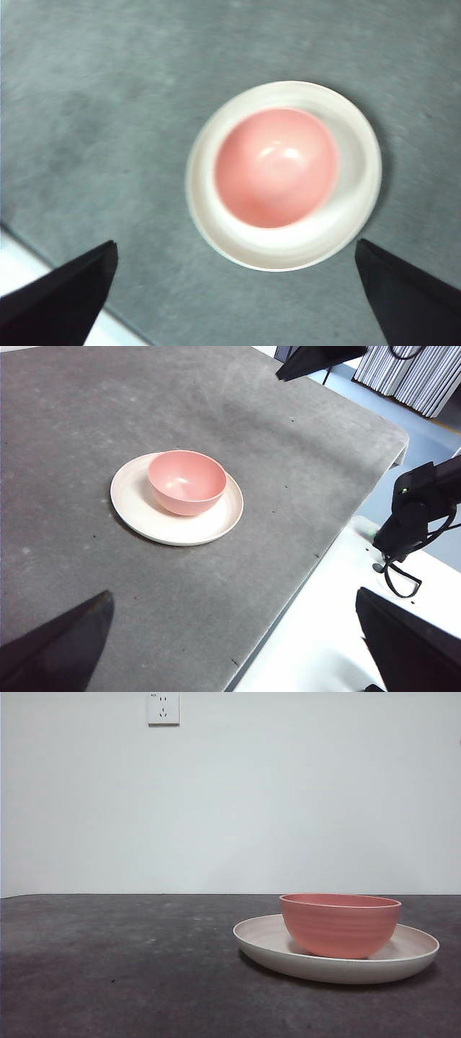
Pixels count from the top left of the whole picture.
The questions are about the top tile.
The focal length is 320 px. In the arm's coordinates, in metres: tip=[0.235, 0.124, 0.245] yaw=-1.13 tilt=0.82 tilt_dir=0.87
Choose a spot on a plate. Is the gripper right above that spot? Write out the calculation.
Plate: at (205, 199)
Spot straight below the gripper: (329, 276)
Error right in the image ≈ -0.125 m
Error up in the image ≈ 0.083 m
Image right, in the arm's axes = (cos(yaw), sin(yaw)) = (cos(-1.13), sin(-1.13)) = (0.427, -0.904)
Image up, in the arm's axes = (-sin(yaw), cos(yaw)) = (0.904, 0.427)
Move = error right × image right + error up × image up = -0.125 × (0.427, -0.904) + 0.083 × (0.904, 0.427) = (0.022, 0.148) m
Goal = tip + move = (0.235, 0.124) + (0.022, 0.148) = (0.257, 0.272) m
Length of the move = √(0.022² + 0.148²) = 0.150 m
Lined up (within 0.02 m)? 0.150 ≥ 0.02, so no
